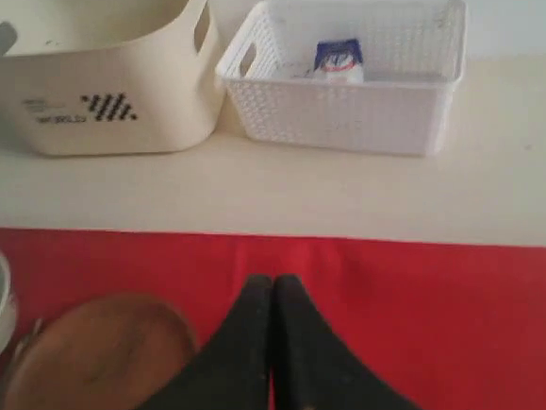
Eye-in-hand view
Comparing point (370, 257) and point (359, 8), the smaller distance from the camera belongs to point (370, 257).
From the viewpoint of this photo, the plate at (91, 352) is 14.1 inches away.
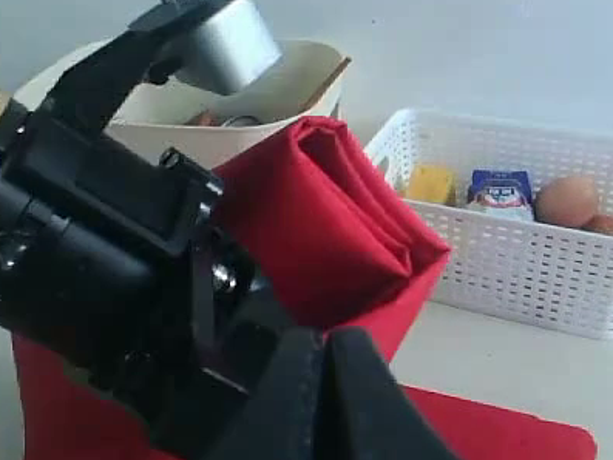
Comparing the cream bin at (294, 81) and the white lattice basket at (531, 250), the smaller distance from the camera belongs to the white lattice basket.
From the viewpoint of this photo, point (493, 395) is 19.6 inches away.
